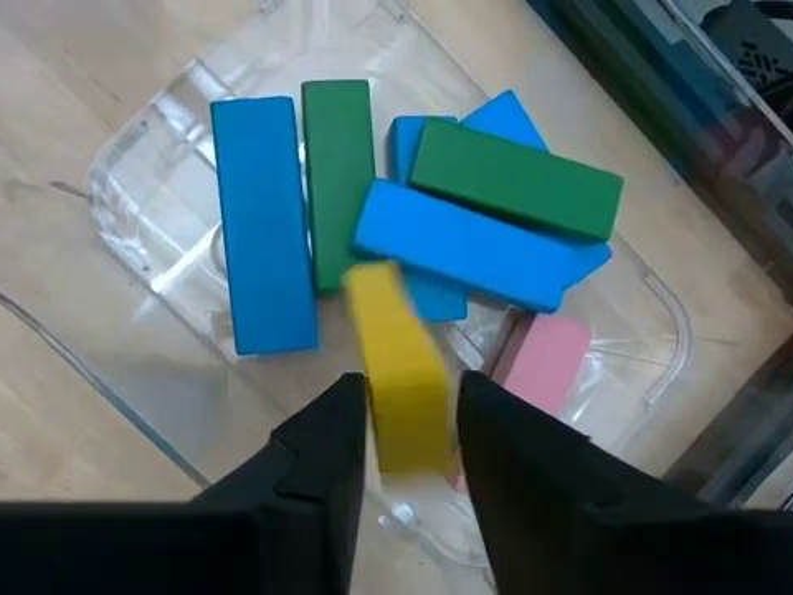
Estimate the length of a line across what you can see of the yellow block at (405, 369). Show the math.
Actual size ≈ 1.4 cm
Endpoints: (366, 377), (444, 362)
Size in pixels = √((444 - 366)² + (377 - 362)²) = 79 px
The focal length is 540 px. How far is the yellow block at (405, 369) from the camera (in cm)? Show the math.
Depth = focal length × actual size / size in pixels = 540 × 1.4 / 79 = 9.6 cm
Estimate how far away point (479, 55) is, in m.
0.215
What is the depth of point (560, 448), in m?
0.072
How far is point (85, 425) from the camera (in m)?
0.197
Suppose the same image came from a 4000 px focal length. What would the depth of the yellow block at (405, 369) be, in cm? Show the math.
Depth = focal length × actual size / size in pixels = 4000 × 1.4 / 79 = 70.9 cm
